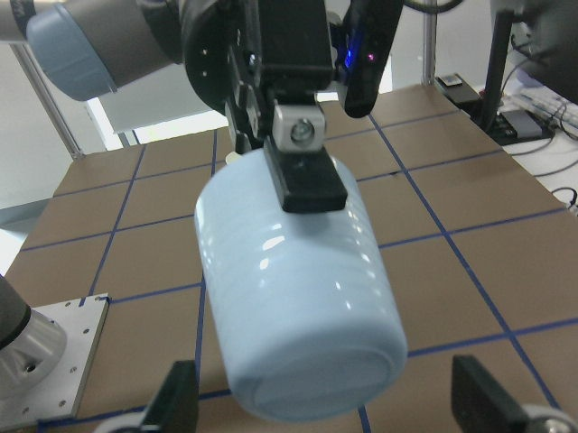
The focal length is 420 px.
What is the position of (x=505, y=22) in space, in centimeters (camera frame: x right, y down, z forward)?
(53.9, -49.0, 105.1)

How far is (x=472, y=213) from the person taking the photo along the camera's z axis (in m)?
0.847

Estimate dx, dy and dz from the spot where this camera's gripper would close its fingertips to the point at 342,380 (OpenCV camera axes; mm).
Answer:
(10, 10, 14)

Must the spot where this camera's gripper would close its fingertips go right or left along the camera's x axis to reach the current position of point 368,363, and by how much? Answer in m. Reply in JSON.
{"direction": "right", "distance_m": 0.019}

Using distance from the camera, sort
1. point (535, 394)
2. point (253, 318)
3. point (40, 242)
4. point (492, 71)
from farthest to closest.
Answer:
1. point (492, 71)
2. point (40, 242)
3. point (535, 394)
4. point (253, 318)

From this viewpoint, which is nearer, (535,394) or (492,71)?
(535,394)

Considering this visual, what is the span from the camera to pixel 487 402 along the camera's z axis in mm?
117

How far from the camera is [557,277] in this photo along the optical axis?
0.688 metres

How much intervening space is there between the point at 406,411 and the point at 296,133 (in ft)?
1.720

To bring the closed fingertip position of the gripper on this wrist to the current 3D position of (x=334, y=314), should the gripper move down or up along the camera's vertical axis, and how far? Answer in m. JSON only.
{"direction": "up", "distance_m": 0.023}

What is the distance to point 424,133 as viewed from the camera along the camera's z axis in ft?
3.689

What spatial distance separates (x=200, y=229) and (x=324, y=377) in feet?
0.284

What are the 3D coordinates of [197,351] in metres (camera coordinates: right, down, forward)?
(-0.156, 0.225, 0.699)

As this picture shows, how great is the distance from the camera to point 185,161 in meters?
1.244

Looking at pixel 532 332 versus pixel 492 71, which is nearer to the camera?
pixel 532 332

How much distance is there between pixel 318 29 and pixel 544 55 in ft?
3.623

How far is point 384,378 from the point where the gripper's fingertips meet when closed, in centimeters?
3.7

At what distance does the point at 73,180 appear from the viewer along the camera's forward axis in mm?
1275

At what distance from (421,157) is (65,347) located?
866mm

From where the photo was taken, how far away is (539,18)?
0.989 m

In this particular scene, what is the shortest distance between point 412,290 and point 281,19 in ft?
2.075

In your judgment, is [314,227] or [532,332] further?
[532,332]

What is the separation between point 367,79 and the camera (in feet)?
0.884

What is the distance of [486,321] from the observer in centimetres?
64.6

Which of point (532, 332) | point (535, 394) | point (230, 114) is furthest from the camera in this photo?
point (532, 332)

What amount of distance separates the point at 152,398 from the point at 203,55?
22.99 inches

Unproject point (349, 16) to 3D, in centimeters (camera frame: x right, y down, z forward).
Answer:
(3.5, -11.9, 24.9)
